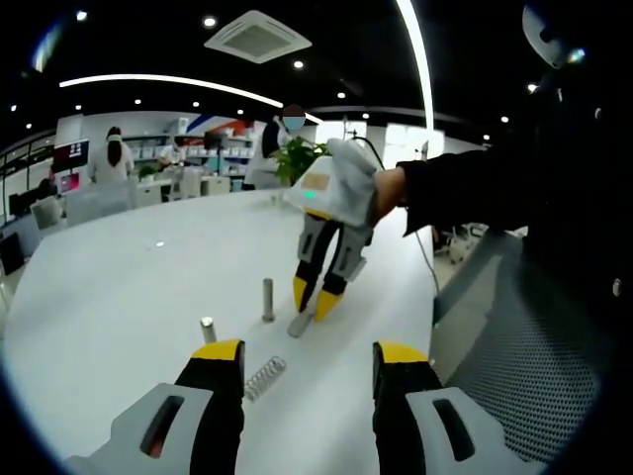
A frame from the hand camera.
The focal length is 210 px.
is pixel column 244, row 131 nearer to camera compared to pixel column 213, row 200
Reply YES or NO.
NO

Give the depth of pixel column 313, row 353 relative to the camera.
around 0.21 m

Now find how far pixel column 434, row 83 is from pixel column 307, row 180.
around 4.00 m

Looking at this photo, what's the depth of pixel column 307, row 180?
around 0.18 m

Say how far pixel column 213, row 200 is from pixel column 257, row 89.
around 4.09 m

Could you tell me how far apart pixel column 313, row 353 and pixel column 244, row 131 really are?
around 5.65 m

